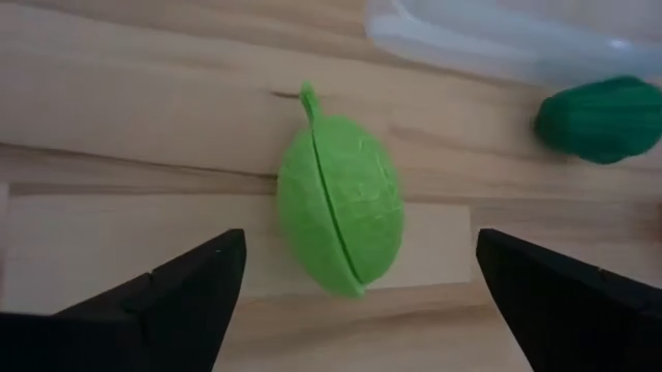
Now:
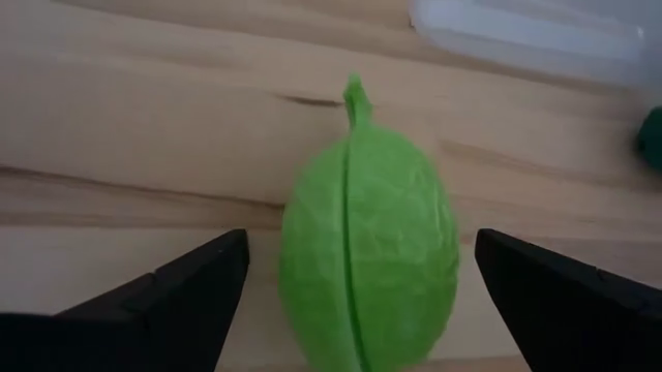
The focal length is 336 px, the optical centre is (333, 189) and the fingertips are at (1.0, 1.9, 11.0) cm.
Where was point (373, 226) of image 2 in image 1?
[342, 184]
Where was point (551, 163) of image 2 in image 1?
[471, 141]
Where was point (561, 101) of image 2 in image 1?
[480, 94]
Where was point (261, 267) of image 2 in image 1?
[259, 223]
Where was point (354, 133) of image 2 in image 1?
[313, 123]
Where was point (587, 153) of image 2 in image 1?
[497, 133]
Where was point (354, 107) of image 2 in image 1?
[309, 104]
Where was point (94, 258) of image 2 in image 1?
[127, 219]
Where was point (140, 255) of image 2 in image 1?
[164, 218]
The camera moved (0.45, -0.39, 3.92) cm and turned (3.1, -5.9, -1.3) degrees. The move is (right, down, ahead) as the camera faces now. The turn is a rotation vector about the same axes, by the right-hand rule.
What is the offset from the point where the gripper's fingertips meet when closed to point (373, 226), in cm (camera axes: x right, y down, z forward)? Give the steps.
Same point in image 1: (342, 184)
Lens distortion: small
Corrected for the turn = (342, 184) rotated by (-3.1, 5.9, 1.3) degrees = (377, 203)
Shift in y = 203 − 226 = -23 px
Pixels from centre = 203 − 189 = 14 px
Depth = (focal length × move down − pixels from centre × move ahead) ÷ shift = (336 × (-0.39) − 14 × 3.92) ÷ (-23) = (-131.04 − 54.88) ÷ (-23) = -185.92 ÷ (-23) = 8.1 cm
Right of the camera = (x − centre x) × depth ÷ focal length = (373 − 333) × 8.1 ÷ 336 = 1.0 cm
Down from the camera = (y − centre y) × depth ÷ focal length = (226 − 189) × 8.1 ÷ 336 = 0.9 cm
From the fingertips = (right, down, depth) − fingertips = (1.0, 0.9, 8.1) − (1.0, 1.9, 11.0) = (0.0, -1.0, -2.9) cm
Would the fingertips close on that exact spot? no
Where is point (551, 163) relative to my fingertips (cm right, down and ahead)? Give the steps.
Same point in image 1: (471, 141)
Lens distortion: small
Corrected for the turn = (471, 141) rotated by (-3.1, 5.9, 1.3) degrees = (513, 161)
Shift in x = 513 − 551 = -38 px
Pixels from centre = 513 − 333 = 180 px
Depth = (focal length × move right − pixels from centre × move ahead) ÷ shift = (336 × 0.45 − 180 × 3.92) ÷ (-38) = (151.2 − 705.6) ÷ (-38) = -554.4 ÷ (-38) = 14.6 cm
Right of the camera = (x − centre x) × depth ÷ focal length = (551 − 333) × 14.6 ÷ 336 = 9.5 cm
Down from the camera = (y − centre y) × depth ÷ focal length = (163 − 189) × 14.6 ÷ 336 = -1.1 cm
From the fingertips = (right, down, depth) − fingertips = (9.5, -1.1, 14.6) − (1.0, 1.9, 11.0) = (8.5, -3.0, 3.6) cm
Would the fingertips close on that exact spot? no
